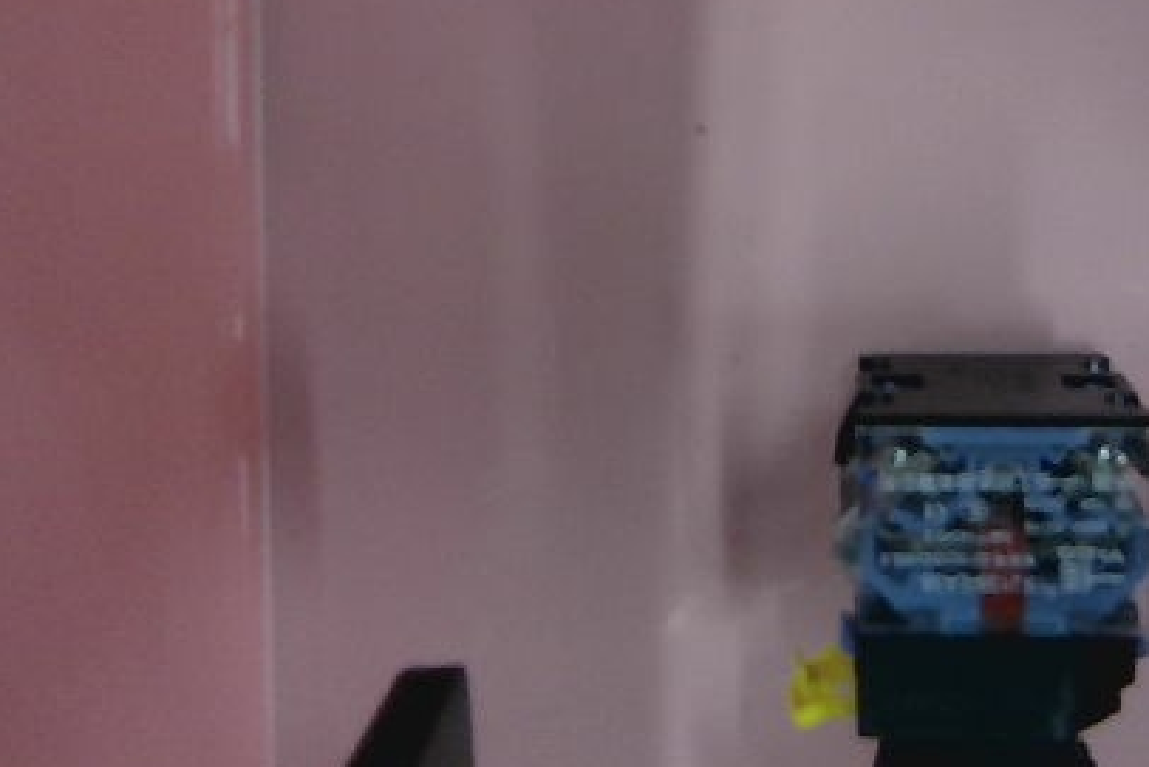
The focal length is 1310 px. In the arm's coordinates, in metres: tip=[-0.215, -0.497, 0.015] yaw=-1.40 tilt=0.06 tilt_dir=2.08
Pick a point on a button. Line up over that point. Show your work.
Button: pixel (1000, 570)
Where the gripper would land: (861, 689)
Error right in the image: about 0.015 m
Error up in the image: about 0.023 m
Image right, in the arm's axes = (cos(yaw), sin(yaw)) = (cos(-1.40), sin(-1.40)) = (0.170, -0.985)
Image up, in the arm's axes = (-sin(yaw), cos(yaw)) = (0.985, 0.170)
Move = error right * image right + error up * image up = 0.015 * (0.170, -0.985) + 0.023 * (0.985, 0.170) = (0.025, -0.011) m
New position = tip + move = (-0.215, -0.497) + (0.025, -0.011) = (-0.190, -0.508) m
Distance to move = sqrt(0.025^2 + (-0.011)^2) = 0.027 m
Lined up before the move (within 0.02 m)? 0.027 >= 0.02, so no
